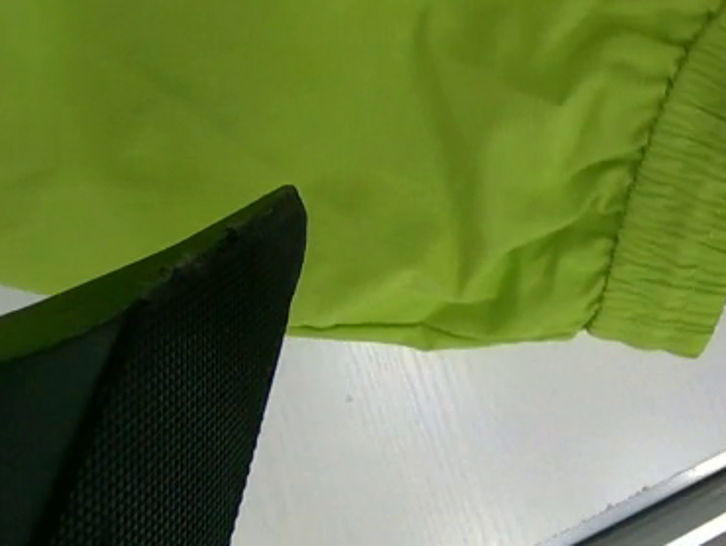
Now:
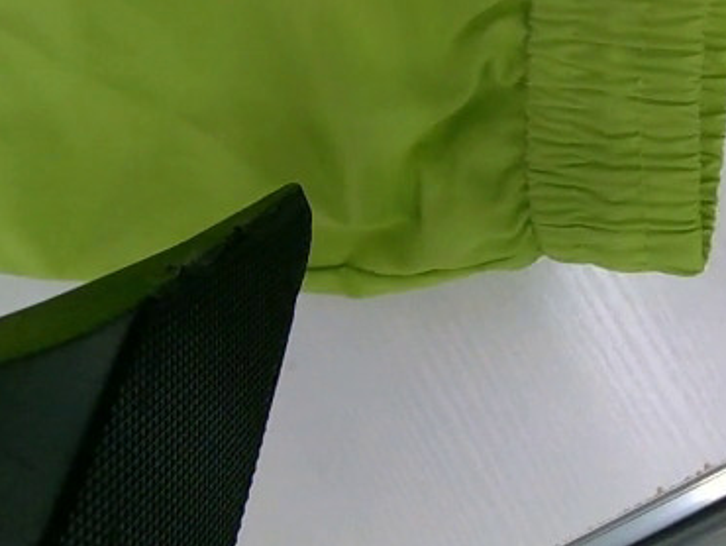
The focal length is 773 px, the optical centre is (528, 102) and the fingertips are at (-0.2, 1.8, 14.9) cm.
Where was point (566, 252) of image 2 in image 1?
[607, 333]
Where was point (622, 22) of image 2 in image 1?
[708, 193]
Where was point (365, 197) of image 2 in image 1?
[468, 277]
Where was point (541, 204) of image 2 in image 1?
[612, 302]
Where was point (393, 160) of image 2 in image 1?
[500, 252]
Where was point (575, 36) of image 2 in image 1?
[671, 194]
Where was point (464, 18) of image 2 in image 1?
[586, 162]
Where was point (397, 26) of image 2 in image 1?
[528, 156]
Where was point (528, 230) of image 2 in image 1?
[593, 317]
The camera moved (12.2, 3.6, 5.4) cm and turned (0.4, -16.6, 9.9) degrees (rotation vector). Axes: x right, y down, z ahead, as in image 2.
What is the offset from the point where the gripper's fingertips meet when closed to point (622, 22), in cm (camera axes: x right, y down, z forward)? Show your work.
In image 1: (708, 193)
Lens distortion: small
With the camera's turn undone = (708, 193) rotated by (-0.4, 16.6, -9.9) degrees = (984, 153)
Disparity in x = 984 - 622 = 362 px
Pixels from centre = 984 - 528 = 456 px
Depth = (focal length * move right - pixels from centre * move ahead) / disparity = (773 * 12.2 - 456 * 5.4) / 362 = (9430.6 - 2462.4) / 362 = 6968.2 / 362 = 19.2 cm
Right of the camera = (x - centre x) * depth / focal length = (622 - 528) * 19.2 / 773 = 2.3 cm
Down from the camera = (y - centre y) * depth / focal length = (22 - 102) * 19.2 / 773 = -2.0 cm
Offset = (right, down, depth) - fingertips = (2.3, -2.0, 19.2) - (-0.2, 1.8, 14.9) = (2.5, -3.8, 4.3) cm
Between the fingers? no
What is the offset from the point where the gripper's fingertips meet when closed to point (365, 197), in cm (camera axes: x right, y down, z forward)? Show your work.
In image 1: (468, 277)
Lens distortion: small
With the camera's turn undone = (468, 277) rotated by (-0.4, 16.6, -9.9) degrees = (726, 275)
Disparity in x = 726 - 365 = 361 px
Pixels from centre = 726 - 528 = 198 px
Depth = (focal length * move right - pixels from centre * move ahead) / disparity = (773 * 12.2 - 198 * 5.4) / 361 = (9430.6 - 1069.2) / 361 = 8361.4 / 361 = 23.2 cm
Right of the camera = (x - centre x) * depth / focal length = (365 - 528) * 23.2 / 773 = -4.9 cm
Down from the camera = (y - centre y) * depth / focal length = (197 - 102) * 23.2 / 773 = 2.9 cm
Offset = (right, down, depth) - fingertips = (-4.9, 2.9, 23.2) - (-0.2, 1.8, 14.9) = (-4.7, 1.1, 8.3) cm
Between the fingers? no
